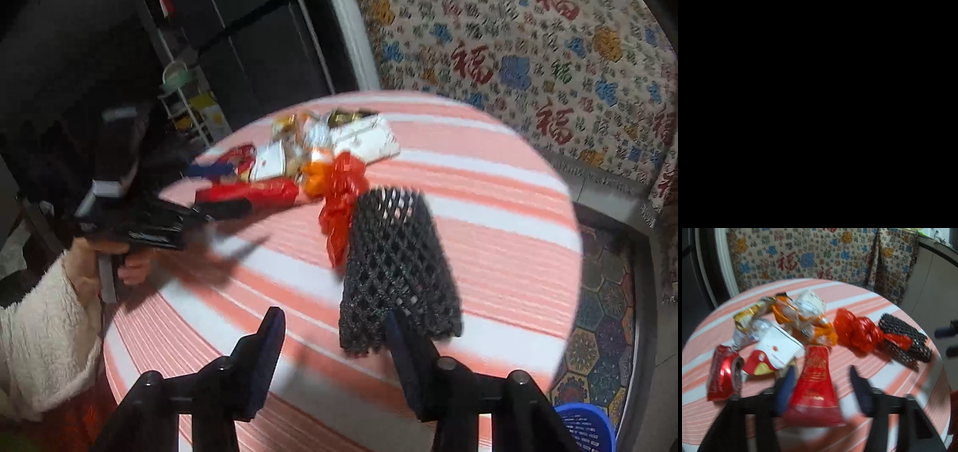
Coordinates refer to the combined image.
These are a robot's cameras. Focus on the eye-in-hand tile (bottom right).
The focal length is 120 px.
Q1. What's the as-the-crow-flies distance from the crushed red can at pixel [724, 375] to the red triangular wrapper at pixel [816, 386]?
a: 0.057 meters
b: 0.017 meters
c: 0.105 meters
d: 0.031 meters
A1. c

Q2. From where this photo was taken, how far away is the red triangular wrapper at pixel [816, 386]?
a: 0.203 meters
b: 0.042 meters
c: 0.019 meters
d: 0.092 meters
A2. d

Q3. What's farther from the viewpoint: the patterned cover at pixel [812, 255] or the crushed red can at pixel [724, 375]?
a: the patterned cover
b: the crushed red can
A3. a

